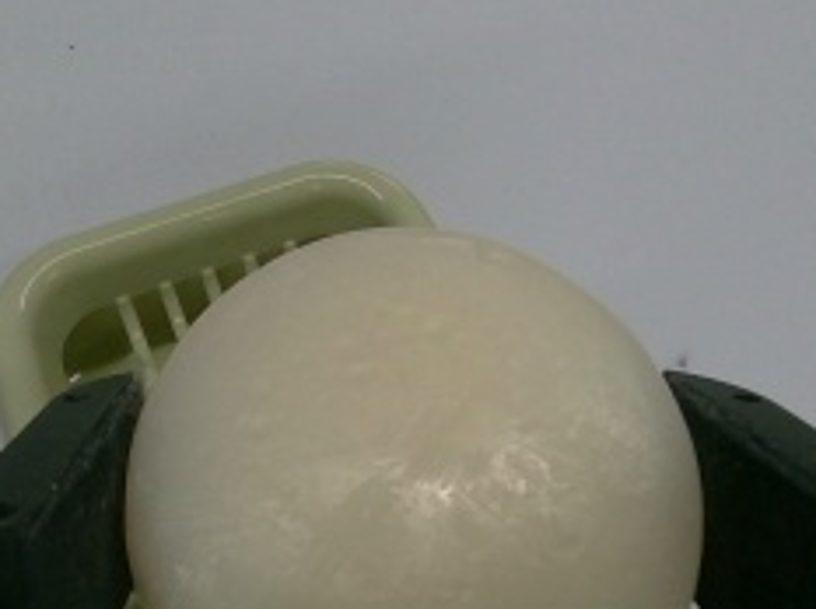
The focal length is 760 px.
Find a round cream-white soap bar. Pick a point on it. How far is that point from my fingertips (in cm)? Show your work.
Where the fingertips would meet: at (383, 428), depth ≈ 11.4 cm
Round cream-white soap bar: at (415, 481), depth ≈ 7.2 cm
Ahead = object depth − fingertip depth = 7.2 − 11.4 = -4.2 cm
Right of the fingertips ≈ 0.0 cm
Down from the fingertips ≈ 0.2 cm
Total distance = √(ahead² + right² + down²) = √((-4.2)² + 0.0² + 0.2²) = 4.2 cm
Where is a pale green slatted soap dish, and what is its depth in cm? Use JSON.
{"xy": [99, 302], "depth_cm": 14.6}
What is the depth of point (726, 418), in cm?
8.5
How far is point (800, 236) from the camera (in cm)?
18.4
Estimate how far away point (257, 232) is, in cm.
14.9
